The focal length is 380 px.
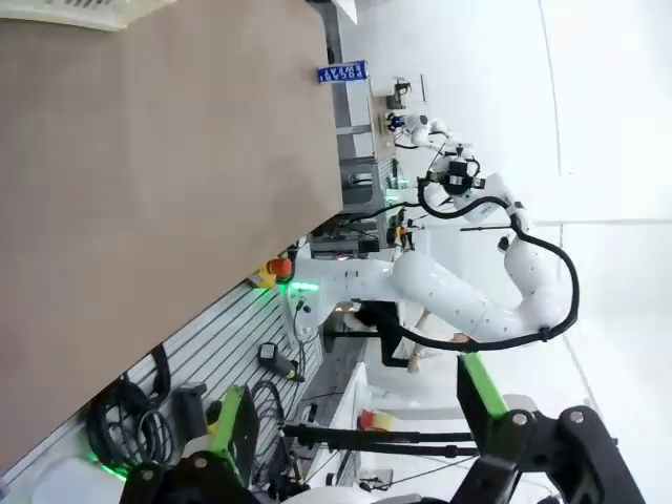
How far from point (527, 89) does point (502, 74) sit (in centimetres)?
34.0

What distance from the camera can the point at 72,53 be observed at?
0.850 ft

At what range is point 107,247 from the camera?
1.073 ft

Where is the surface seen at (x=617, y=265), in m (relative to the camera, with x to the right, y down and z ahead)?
(3.261, 0.080, 3.597)

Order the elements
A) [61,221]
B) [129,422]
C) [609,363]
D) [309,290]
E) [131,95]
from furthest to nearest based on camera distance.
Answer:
[609,363] → [309,290] → [129,422] → [131,95] → [61,221]

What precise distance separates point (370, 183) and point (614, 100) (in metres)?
3.111

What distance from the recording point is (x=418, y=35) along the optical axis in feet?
12.877

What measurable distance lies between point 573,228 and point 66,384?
181.20 inches

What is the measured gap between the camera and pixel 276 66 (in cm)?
69.1

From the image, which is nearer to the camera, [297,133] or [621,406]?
[297,133]

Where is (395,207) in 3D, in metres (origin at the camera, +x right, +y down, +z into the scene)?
(0.402, -0.362, 2.667)

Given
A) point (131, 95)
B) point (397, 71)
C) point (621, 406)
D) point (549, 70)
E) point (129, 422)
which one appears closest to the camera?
point (131, 95)

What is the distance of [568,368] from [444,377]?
126.1 centimetres

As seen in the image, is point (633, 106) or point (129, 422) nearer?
point (129, 422)

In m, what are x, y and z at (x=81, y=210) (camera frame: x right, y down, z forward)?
(-0.239, -0.044, 0.294)

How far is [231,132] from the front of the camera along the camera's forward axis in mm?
548

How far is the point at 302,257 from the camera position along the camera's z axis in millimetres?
1042

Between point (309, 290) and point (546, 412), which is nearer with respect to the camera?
point (309, 290)

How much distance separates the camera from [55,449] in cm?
32.1

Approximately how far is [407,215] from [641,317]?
3.208m

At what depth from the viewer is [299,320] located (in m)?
1.026

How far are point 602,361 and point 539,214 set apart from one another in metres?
1.799

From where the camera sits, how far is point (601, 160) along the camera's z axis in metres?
3.468
